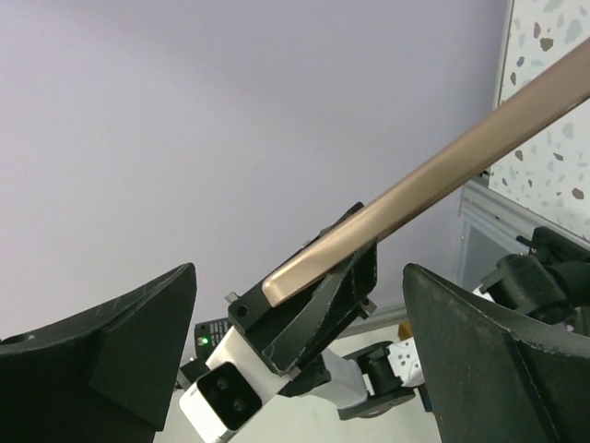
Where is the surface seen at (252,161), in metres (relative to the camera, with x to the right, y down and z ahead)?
(-0.084, -0.111, 0.609)

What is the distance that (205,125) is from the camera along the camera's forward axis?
567 mm

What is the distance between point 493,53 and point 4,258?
892mm

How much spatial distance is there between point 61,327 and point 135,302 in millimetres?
20

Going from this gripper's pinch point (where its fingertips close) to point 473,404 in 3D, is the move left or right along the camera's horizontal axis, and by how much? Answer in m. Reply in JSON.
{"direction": "right", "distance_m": 0.043}

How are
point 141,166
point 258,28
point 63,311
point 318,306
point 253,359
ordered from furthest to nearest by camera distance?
1. point 63,311
2. point 141,166
3. point 258,28
4. point 253,359
5. point 318,306

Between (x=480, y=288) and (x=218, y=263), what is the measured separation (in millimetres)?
444

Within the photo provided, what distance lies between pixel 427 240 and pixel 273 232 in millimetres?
338

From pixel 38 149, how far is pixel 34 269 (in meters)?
0.212

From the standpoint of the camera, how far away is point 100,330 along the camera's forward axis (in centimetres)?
7.9

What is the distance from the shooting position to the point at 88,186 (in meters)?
0.568

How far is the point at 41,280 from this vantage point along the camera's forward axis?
619 mm

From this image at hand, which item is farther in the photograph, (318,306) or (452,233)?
(452,233)

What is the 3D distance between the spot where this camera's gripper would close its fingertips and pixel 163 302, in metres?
0.056

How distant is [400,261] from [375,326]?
155 millimetres

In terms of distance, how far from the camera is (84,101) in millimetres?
515

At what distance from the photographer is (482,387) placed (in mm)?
83

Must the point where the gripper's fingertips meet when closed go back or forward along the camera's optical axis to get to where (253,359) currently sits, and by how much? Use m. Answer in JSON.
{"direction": "forward", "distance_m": 0.108}

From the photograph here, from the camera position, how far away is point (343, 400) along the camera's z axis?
0.504 m

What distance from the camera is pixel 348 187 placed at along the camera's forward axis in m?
0.673

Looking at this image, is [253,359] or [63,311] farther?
[63,311]

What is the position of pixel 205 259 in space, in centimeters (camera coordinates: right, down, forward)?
(-18.0, 6.0, 67.3)

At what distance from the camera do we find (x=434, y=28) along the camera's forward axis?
1.897ft

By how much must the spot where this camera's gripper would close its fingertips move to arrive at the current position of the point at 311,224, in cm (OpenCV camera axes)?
(1.8, -2.3, 54.1)

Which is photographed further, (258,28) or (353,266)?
(258,28)

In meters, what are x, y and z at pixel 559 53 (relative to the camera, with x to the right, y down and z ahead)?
(0.342, -0.232, 0.477)

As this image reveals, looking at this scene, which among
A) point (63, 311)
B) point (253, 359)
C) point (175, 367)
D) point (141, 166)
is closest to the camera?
point (175, 367)
